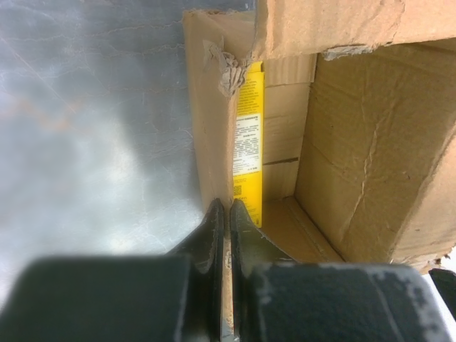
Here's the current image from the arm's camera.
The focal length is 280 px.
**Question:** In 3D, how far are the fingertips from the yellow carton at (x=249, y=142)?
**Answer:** The gap from the gripper tips to the yellow carton at (x=249, y=142) is around 0.090m.

